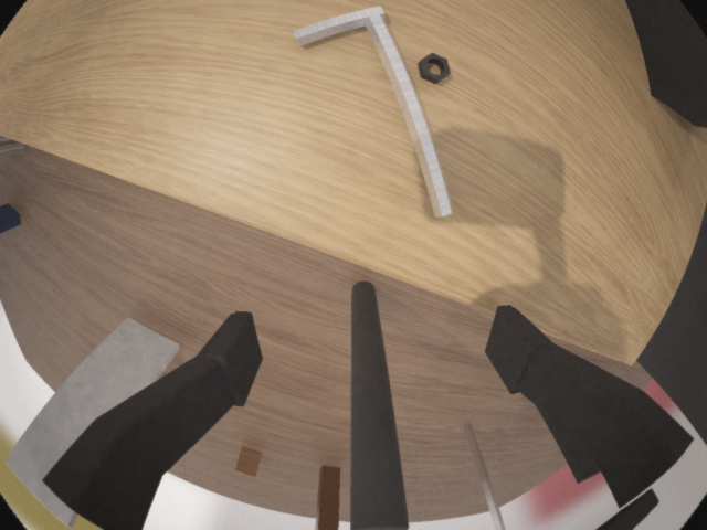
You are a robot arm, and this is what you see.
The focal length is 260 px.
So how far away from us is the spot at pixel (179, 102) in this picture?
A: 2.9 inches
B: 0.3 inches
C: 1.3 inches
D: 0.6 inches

A

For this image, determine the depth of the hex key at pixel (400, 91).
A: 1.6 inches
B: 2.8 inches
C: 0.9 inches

B

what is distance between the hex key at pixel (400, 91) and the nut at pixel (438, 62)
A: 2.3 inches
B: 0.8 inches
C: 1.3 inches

B

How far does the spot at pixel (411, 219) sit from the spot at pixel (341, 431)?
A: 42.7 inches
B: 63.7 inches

B

